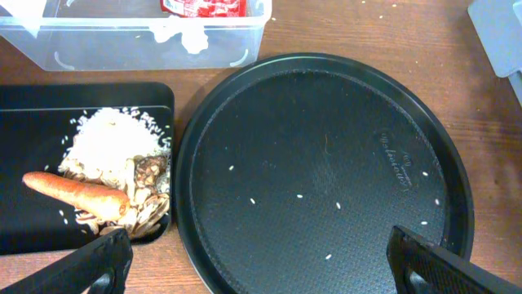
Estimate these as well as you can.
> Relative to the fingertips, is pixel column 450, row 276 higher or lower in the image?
lower
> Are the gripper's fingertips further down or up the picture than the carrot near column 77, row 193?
down
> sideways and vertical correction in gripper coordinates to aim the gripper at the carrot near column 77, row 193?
left: 18.7 cm, down: 8.8 cm
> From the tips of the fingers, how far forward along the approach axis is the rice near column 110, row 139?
roughly 21.9 cm
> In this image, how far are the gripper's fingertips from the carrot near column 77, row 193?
roughly 25.4 cm
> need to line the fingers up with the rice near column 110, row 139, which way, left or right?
left
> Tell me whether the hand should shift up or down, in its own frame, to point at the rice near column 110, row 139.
down
